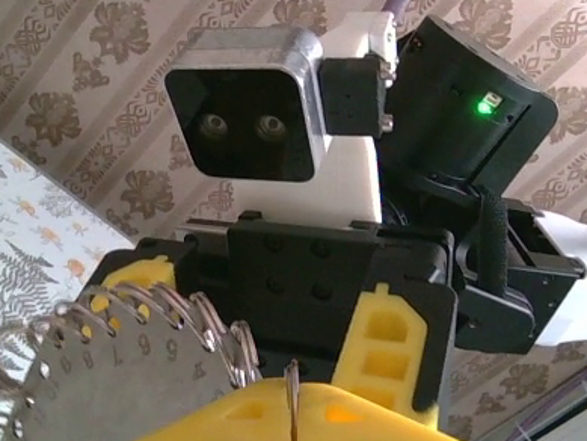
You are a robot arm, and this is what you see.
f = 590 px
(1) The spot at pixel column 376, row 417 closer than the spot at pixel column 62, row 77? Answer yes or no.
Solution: Yes
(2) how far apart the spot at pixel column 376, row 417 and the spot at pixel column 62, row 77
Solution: 0.667 m
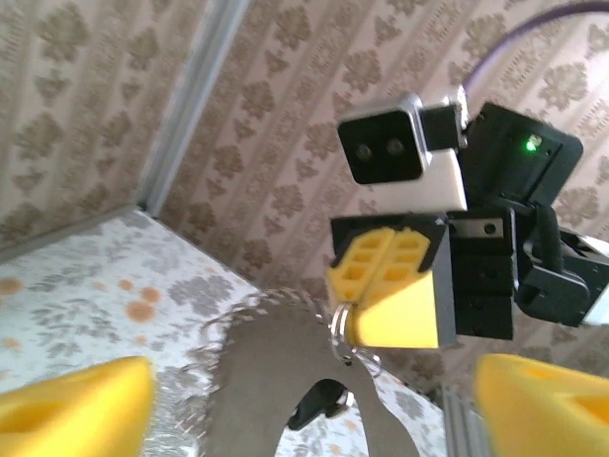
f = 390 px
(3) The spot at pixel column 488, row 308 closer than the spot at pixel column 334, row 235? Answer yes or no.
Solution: Yes
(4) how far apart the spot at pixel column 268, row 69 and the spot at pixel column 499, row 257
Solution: 0.601 m
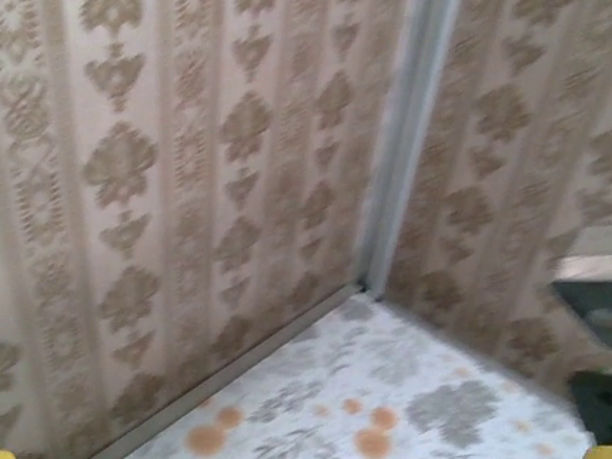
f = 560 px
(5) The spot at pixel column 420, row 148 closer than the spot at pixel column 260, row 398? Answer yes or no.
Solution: No
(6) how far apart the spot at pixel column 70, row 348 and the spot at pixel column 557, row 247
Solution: 0.569 m
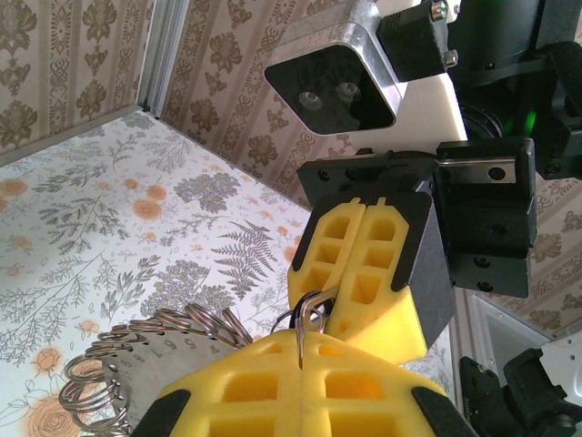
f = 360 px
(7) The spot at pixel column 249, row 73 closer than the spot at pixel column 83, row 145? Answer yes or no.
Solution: No
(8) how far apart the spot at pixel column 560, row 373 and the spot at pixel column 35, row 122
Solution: 0.772 m
